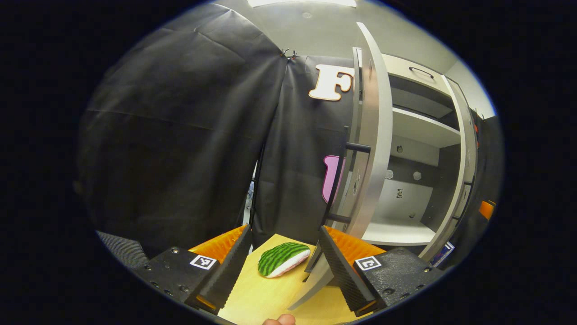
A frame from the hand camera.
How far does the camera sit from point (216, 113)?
~43.6 cm
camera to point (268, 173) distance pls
~72.6 cm
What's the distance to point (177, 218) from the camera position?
~34.2 cm
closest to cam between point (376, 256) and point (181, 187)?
point (376, 256)
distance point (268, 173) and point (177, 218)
~49.1 cm
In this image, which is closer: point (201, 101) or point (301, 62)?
point (201, 101)
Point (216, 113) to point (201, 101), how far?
~7.6 cm
